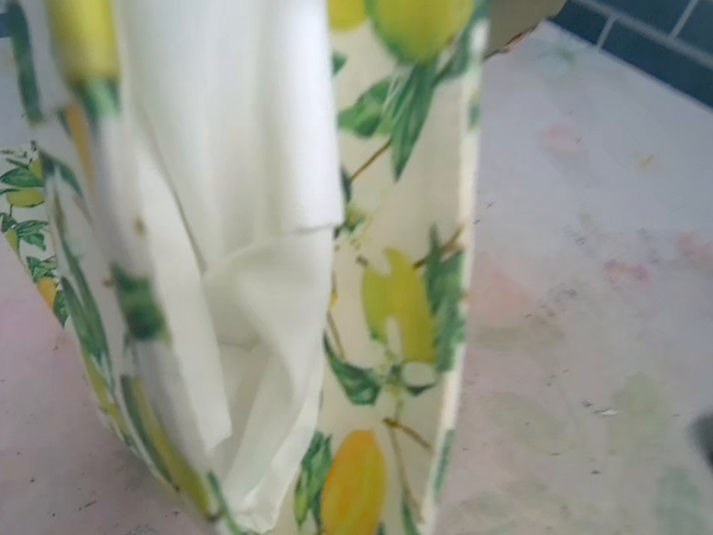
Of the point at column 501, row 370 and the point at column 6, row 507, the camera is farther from the point at column 501, row 370.
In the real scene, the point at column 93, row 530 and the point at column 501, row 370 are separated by 20 centimeters, point to point.
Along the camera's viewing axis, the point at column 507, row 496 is 20 centimeters out.
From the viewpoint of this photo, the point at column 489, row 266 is 29 centimeters away.
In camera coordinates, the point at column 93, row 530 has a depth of 16 centimeters.
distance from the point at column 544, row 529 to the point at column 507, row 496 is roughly 2 centimeters
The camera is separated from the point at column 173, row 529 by 17 centimeters.
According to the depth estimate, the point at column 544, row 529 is 19 centimeters from the camera.
